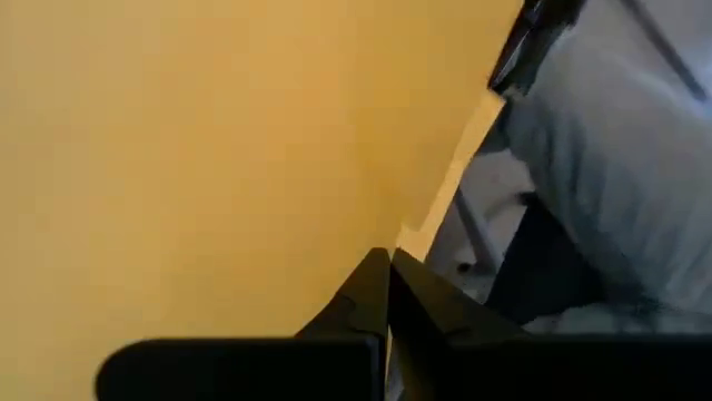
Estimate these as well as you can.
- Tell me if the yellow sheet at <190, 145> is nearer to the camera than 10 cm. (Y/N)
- N
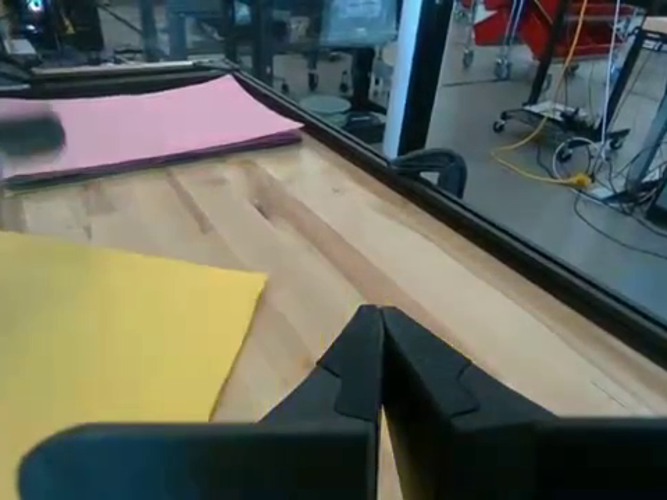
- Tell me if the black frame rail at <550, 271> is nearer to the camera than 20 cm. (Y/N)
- N
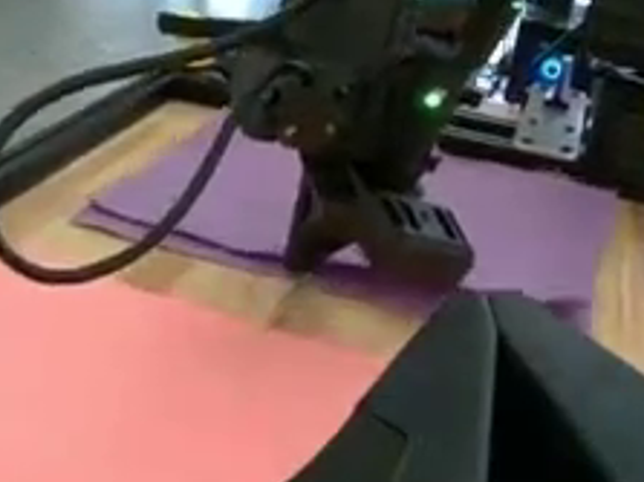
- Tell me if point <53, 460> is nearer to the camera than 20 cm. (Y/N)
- N
